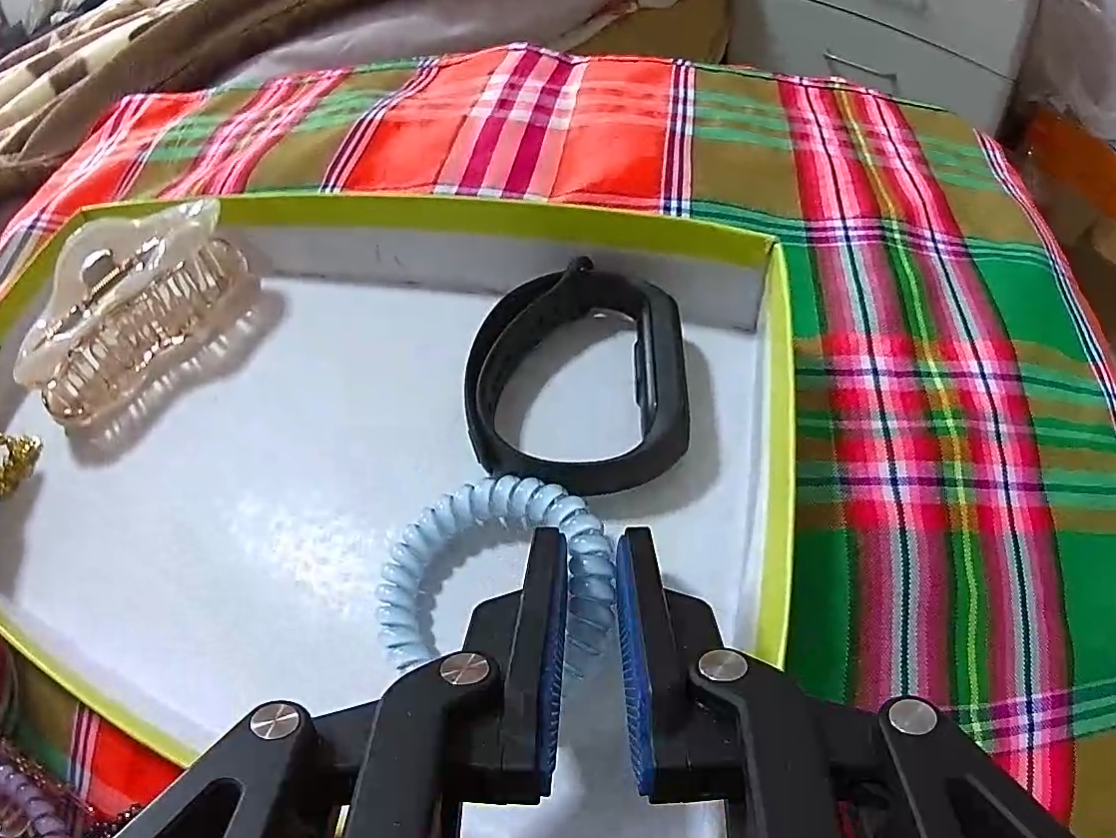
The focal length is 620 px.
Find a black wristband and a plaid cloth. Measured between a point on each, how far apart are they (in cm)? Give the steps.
Black wristband: pixel (548, 303), depth ~ 16.2 cm
Plaid cloth: pixel (980, 536), depth ~ 13.1 cm
Offset across the image ~ 12.7 cm
Depth offset = 16.2 - 13.1 = 3.1 cm
Distance = sqrt(offset across the image**2 + depth offset**2) = sqrt(12.7**2 + 3.1**2) = 13.1 cm
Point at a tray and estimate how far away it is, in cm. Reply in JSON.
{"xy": [188, 559], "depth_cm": 13.2}
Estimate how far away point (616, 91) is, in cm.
24.9
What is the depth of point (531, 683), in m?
0.076
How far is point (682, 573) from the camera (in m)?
0.131
